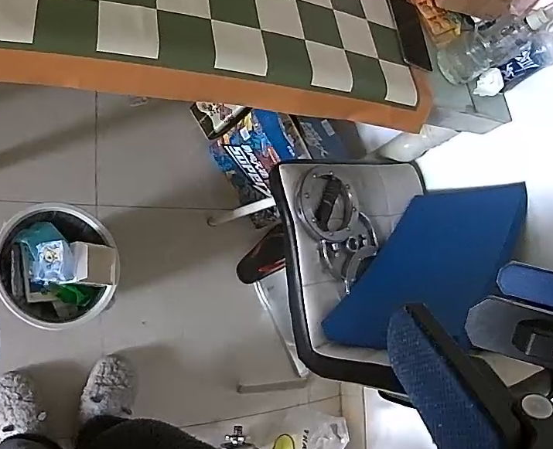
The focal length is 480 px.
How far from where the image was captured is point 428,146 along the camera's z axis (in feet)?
3.756

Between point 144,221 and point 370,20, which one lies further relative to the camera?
point 144,221

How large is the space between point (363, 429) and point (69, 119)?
4.089 ft

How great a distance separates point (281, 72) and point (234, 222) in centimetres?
79.2

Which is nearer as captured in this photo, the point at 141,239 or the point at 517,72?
the point at 517,72

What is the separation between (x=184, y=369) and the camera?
1.187m

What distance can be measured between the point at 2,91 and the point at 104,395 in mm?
831

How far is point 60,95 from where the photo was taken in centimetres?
115.9

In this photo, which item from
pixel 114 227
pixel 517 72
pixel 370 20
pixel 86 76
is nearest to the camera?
pixel 86 76

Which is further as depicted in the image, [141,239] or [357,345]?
[141,239]

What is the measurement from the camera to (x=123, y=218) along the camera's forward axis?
3.899 ft

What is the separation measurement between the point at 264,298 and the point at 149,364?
0.381 metres

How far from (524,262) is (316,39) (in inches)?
26.35

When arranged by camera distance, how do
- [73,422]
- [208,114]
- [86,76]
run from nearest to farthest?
[86,76]
[73,422]
[208,114]

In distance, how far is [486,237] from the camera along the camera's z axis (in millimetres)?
862

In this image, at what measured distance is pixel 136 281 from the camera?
3.847 feet

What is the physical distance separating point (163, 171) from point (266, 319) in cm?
51.5

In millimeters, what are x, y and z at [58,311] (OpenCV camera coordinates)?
(-438, 190, 885)

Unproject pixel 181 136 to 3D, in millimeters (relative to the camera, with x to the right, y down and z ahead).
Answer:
(-275, -255, 1333)

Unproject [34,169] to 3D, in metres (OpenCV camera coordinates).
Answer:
(-0.613, -0.131, 1.082)

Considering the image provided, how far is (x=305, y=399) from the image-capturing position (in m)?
1.364

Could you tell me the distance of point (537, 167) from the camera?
0.909 meters

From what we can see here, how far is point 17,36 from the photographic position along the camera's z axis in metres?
0.423
